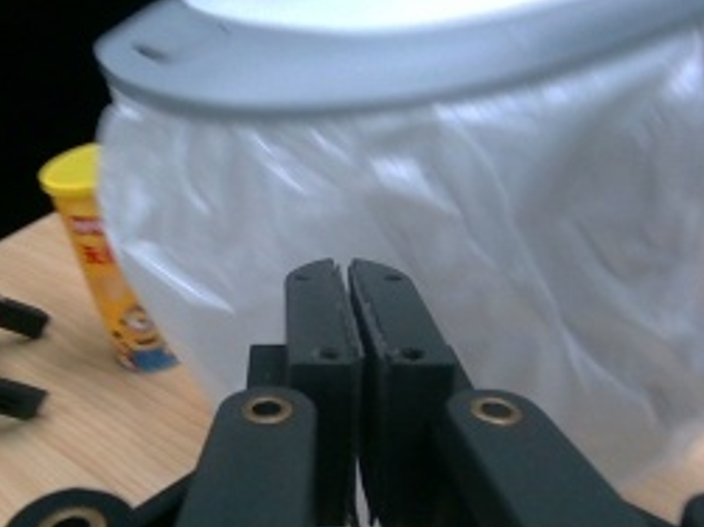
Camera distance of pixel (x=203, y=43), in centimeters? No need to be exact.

Maybe 18 centimeters.

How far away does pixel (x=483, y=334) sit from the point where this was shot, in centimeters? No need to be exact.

It's roughly 15 centimeters from the lens.

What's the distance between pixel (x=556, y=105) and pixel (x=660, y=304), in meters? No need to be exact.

About 0.07 meters, straight-line.

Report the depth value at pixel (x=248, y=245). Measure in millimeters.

Roughly 151 millimeters.

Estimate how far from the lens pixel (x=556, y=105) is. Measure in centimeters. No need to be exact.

14 centimeters.

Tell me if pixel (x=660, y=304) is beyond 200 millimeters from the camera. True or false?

false

